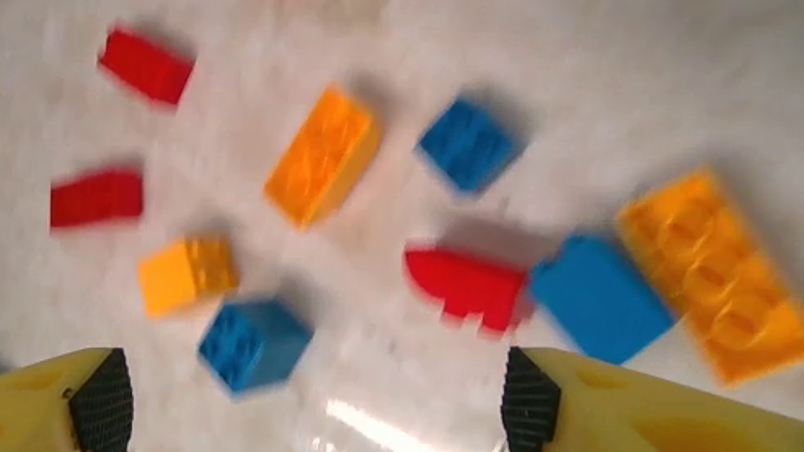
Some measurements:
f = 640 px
<question>If the blue brick located at x=255, y=341 had been mistakenly moved to exactly where the red brick located at x=465, y=283 is, which way would it need to go back in the image, right or left?</question>
<answer>left</answer>
<question>If a card slides sideways across the lens and the red brick located at x=465, y=283 is still visible after the blue brick located at x=255, y=341 is hidden, which side did the card come from, left or right?</question>
<answer>left</answer>
